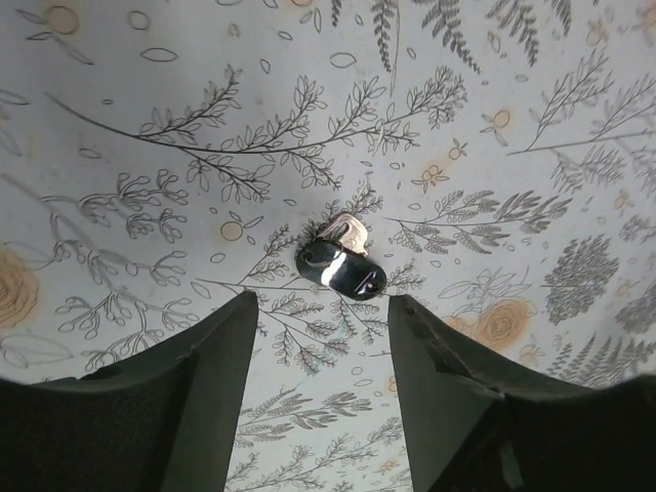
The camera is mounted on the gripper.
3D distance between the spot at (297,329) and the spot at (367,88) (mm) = 117
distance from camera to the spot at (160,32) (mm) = 133
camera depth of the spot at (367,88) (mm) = 162
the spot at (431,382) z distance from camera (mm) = 91
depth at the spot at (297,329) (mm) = 202
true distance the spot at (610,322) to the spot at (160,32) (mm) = 321
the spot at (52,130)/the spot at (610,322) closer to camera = spot at (52,130)
